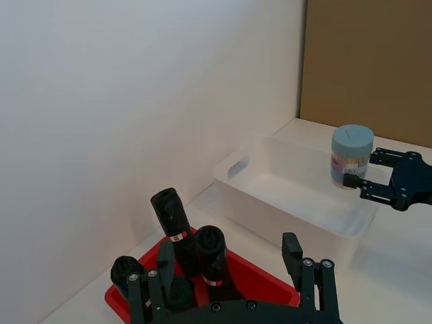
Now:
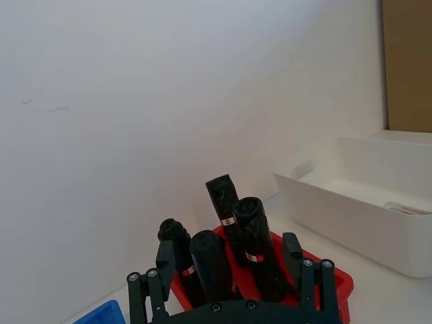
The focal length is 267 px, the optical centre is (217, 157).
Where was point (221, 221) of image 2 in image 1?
[169, 237]
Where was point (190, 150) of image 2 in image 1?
[127, 156]
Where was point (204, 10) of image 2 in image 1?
out of view
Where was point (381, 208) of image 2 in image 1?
[318, 227]
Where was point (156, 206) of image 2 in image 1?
[88, 223]
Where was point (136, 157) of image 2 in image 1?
[62, 173]
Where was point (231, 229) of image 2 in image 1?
[179, 245]
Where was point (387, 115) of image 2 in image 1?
[300, 105]
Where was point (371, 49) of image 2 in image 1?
[296, 44]
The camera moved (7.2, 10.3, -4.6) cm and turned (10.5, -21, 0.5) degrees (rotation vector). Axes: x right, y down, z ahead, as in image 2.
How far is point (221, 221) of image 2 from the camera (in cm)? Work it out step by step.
Match in image 1: (169, 237)
Lens distortion: small
Corrected for the turn = (169, 237) rotated by (-10.5, 21, -0.5) degrees = (269, 295)
Shift in y = 295 - 221 = 74 px
Pixels from centre = 295 - 157 = 138 px
Depth = (focal length * move down - pixels from centre * move ahead) / shift = (267 * 10.3 - 138 * (-4.6)) / 74 = (2750.1 - (-634.8)) / 74 = 3384.9 / 74 = 45.7 cm
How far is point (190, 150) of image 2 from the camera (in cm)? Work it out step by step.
Match in image 1: (127, 156)
Lens distortion: small
Corrected for the turn = (127, 156) rotated by (-10.5, 21, -0.5) degrees = (228, 205)
Shift in y = 205 - 150 = 55 px
Pixels from centre = 205 - 157 = 48 px
Depth = (focal length * move down - pixels from centre * move ahead) / shift = (267 * 10.3 - 48 * (-4.6)) / 55 = (2750.1 - (-220.8)) / 55 = 2970.9 / 55 = 54.0 cm
